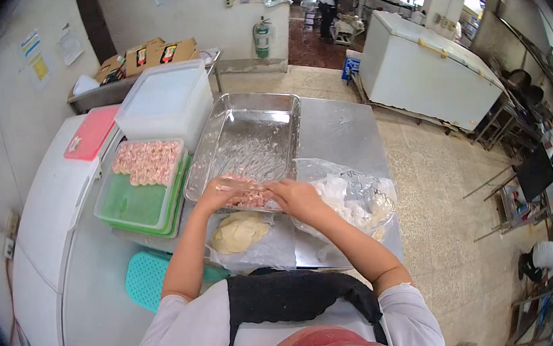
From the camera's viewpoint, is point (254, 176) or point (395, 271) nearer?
point (395, 271)

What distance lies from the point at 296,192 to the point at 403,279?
0.288 m

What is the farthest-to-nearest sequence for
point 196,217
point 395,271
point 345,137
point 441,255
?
point 441,255, point 345,137, point 196,217, point 395,271

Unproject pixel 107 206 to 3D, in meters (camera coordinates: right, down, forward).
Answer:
(-0.572, 0.109, 0.521)

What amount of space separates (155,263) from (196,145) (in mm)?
552

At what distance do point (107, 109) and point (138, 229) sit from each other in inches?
36.64

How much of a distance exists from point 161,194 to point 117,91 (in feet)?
2.563

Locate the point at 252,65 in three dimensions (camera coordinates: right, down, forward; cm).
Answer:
(-28.9, -128.6, 223.5)

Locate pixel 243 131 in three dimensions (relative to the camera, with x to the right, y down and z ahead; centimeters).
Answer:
(-12.8, -15.9, 78.5)

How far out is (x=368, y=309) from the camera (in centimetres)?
21.8

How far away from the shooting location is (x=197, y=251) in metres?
0.387

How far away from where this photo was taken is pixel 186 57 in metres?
0.854

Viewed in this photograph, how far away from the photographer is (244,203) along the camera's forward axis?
1.934 ft

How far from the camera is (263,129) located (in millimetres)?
780

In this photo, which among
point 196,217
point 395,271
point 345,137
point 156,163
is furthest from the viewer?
point 345,137

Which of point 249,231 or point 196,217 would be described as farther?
point 249,231

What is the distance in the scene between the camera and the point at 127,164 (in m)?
0.567

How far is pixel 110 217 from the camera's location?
50.7 centimetres

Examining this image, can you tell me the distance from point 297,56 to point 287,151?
2777 mm

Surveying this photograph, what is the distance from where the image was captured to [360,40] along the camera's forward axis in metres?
3.100

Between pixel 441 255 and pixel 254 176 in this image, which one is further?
pixel 441 255

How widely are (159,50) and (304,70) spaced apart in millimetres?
2003

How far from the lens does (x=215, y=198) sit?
44.4 cm
